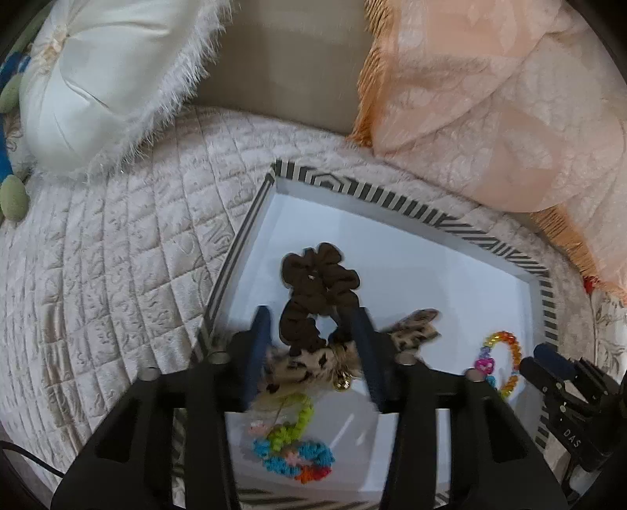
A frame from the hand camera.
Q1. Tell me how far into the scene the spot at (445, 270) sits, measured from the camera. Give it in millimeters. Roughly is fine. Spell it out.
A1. One hundred ninety-six millimetres

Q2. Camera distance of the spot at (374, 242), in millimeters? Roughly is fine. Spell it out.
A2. One hundred ninety-six millimetres

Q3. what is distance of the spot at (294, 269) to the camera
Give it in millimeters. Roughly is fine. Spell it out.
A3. One hundred fifty-seven millimetres

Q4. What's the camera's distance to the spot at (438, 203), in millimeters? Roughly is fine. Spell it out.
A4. Two hundred forty-four millimetres

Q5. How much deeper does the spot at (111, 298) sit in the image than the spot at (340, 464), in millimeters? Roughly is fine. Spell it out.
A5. Twenty-six millimetres

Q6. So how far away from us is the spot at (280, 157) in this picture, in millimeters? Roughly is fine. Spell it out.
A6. Two hundred thirty-eight millimetres

